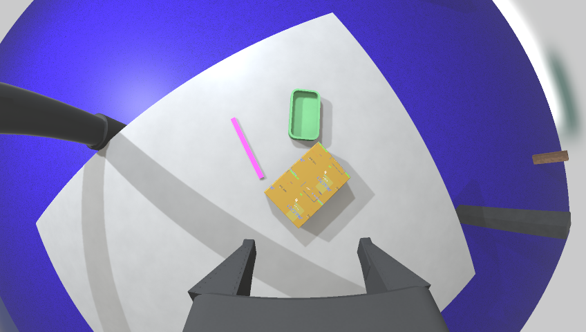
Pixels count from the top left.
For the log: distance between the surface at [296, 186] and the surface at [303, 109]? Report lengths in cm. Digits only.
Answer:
16
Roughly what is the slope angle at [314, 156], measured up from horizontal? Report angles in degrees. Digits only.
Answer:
0
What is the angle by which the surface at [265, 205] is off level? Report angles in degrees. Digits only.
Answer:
0
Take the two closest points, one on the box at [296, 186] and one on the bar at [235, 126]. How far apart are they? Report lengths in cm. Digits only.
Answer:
2
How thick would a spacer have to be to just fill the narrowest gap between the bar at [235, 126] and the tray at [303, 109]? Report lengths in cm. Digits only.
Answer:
8
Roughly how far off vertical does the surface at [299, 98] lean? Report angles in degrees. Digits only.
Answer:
90
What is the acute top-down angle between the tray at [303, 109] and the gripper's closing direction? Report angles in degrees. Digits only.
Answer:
87
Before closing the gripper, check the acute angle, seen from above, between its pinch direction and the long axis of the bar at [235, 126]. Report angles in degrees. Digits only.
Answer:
63
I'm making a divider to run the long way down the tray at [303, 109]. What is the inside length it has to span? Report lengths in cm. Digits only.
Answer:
10
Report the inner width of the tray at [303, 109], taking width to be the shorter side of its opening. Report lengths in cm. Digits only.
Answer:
5
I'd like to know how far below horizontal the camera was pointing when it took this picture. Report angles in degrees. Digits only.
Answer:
82
